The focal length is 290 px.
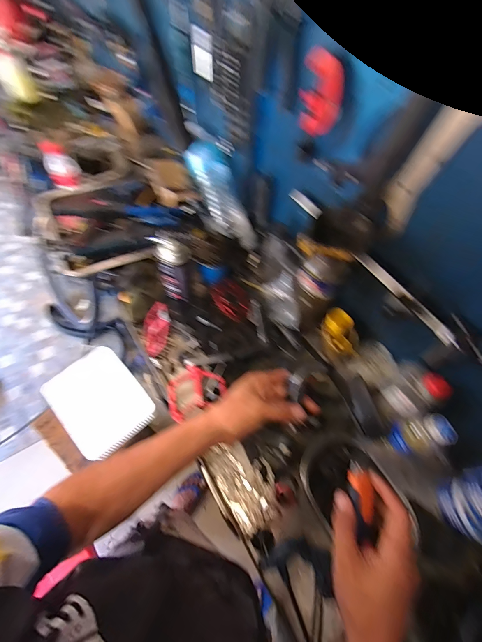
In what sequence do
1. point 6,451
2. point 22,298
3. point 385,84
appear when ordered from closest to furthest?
point 385,84 < point 6,451 < point 22,298

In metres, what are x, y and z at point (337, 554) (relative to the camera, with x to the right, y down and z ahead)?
(0.103, 0.249, 0.307)

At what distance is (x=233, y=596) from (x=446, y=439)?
15.44 inches

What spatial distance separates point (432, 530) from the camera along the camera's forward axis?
1.628 feet

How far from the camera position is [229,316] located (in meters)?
0.694

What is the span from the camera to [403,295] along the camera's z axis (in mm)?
464

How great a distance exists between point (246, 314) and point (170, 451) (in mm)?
406

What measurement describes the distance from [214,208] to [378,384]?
57.8cm

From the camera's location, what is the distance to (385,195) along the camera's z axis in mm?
431

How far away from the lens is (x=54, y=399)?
985 mm

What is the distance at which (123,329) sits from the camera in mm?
1613

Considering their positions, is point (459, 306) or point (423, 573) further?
point (423, 573)

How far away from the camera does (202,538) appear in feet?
2.035

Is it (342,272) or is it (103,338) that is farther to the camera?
(103,338)

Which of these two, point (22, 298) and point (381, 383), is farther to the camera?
point (22, 298)

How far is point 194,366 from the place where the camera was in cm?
60.5

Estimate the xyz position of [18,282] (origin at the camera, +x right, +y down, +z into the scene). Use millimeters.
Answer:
(-1394, -244, 1808)

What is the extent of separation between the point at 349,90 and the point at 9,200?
2.535 m

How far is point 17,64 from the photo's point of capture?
4.130ft

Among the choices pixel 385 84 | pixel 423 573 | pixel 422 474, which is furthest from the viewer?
pixel 422 474

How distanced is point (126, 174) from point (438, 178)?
0.964 metres

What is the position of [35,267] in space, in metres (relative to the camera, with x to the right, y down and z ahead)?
(-1.342, -0.347, 1.879)

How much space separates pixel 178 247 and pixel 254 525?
557 mm
